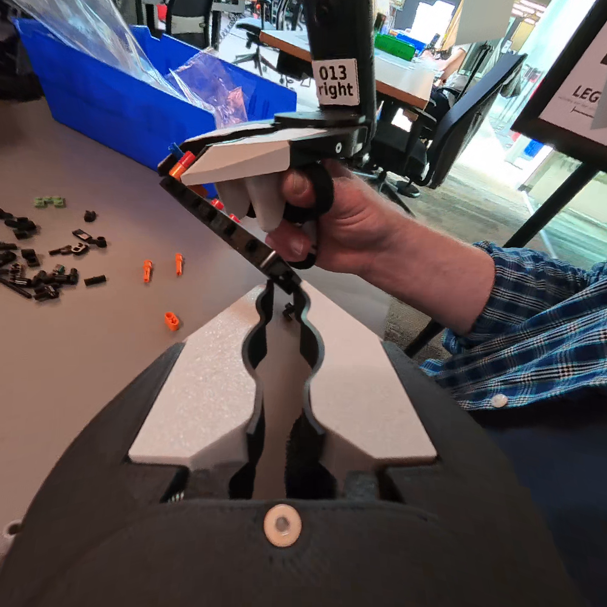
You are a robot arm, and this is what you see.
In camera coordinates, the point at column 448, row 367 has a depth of 12in.
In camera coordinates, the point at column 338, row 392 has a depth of 3in.
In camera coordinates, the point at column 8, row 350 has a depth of 8in.
